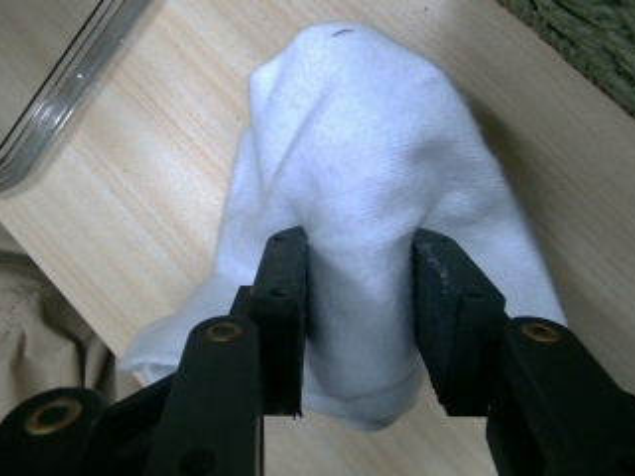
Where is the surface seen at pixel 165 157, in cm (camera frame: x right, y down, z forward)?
(-5.4, -2.9, 15.4)

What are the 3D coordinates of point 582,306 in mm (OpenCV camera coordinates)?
(80, 21, 129)

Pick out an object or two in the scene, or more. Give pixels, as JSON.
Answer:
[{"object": "white sock", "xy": [368, 157]}]

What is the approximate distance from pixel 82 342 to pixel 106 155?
4.51 inches

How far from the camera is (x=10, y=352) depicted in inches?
8.20

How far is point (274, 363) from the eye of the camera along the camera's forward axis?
2.96 inches

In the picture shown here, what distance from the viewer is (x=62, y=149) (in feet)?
0.533

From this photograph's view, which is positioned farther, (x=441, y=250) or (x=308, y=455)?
(x=308, y=455)

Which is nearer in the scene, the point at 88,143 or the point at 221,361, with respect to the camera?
the point at 221,361

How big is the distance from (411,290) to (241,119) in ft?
0.292

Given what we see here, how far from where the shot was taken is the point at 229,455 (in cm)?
4.8

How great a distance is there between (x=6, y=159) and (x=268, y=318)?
0.479ft

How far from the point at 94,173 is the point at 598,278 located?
0.571 feet

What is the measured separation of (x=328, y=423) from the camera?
147 millimetres

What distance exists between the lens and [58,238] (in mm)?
164

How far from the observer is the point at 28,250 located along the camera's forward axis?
0.165 meters

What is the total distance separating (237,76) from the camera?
148 mm

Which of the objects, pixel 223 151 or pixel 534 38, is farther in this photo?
pixel 223 151
